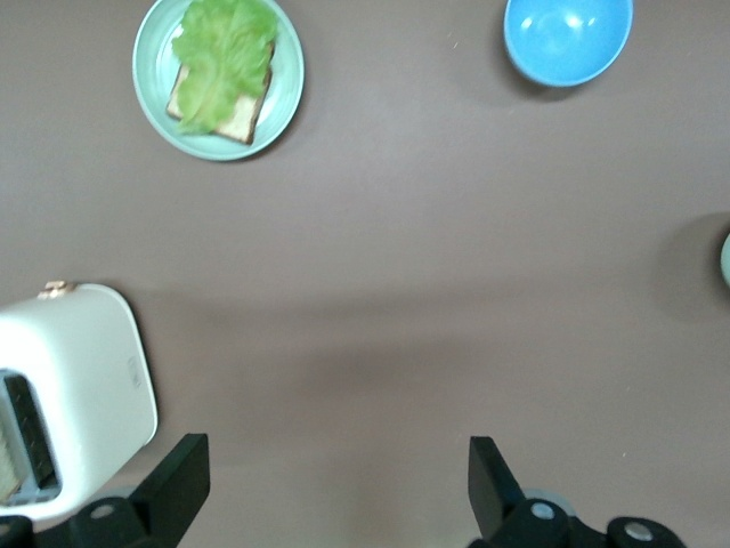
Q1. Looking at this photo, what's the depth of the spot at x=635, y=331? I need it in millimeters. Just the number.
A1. 575

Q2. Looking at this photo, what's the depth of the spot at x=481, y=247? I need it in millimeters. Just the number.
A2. 560

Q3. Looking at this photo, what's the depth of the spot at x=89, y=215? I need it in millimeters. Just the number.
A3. 565

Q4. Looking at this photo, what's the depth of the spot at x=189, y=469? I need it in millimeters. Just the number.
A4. 135

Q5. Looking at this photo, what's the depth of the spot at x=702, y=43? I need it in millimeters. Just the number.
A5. 514

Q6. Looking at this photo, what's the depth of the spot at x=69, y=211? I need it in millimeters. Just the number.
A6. 565

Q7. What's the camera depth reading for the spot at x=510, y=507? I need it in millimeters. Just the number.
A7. 112

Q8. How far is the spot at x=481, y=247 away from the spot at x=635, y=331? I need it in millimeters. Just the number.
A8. 234

